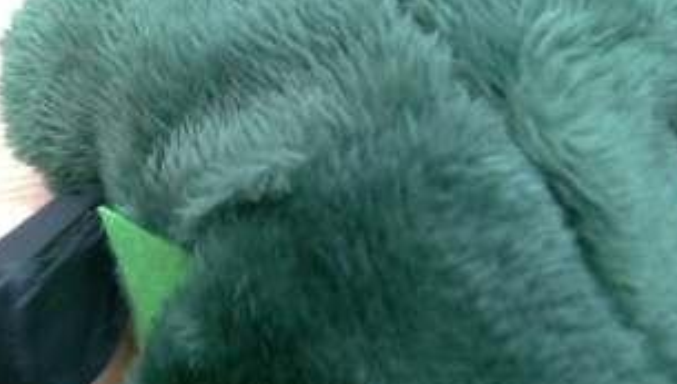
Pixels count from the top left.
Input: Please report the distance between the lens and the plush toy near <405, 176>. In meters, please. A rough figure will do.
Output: approximately 0.05 meters
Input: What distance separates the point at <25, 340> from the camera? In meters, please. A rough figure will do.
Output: approximately 0.06 meters
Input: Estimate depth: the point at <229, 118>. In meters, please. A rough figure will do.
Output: approximately 0.06 meters
